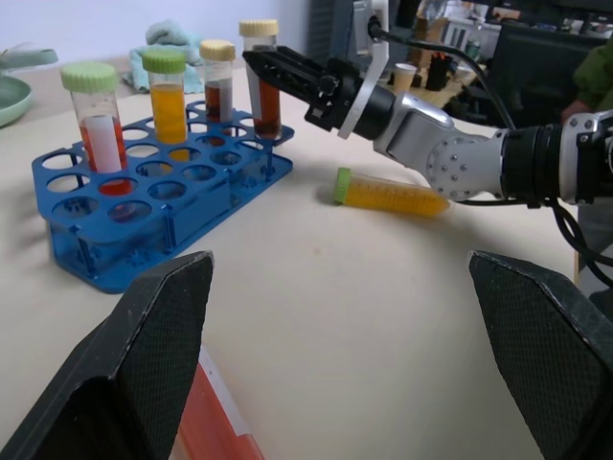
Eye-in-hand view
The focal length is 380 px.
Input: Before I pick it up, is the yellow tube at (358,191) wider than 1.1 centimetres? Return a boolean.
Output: True
